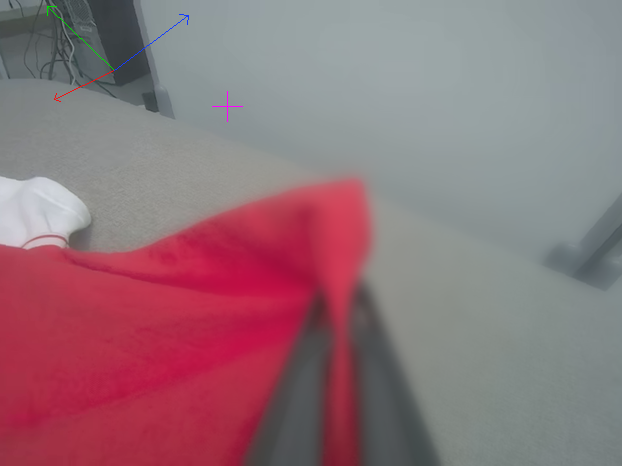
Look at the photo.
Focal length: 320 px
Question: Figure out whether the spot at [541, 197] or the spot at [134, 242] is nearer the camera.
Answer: the spot at [134, 242]

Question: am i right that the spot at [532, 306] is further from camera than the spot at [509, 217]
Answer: nope

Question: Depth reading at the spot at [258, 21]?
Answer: approx. 0.611 meters

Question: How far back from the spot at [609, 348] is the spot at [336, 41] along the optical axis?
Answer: approx. 0.342 meters

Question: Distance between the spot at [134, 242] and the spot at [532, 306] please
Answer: approx. 0.304 meters

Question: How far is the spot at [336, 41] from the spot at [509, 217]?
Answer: approx. 0.418 meters

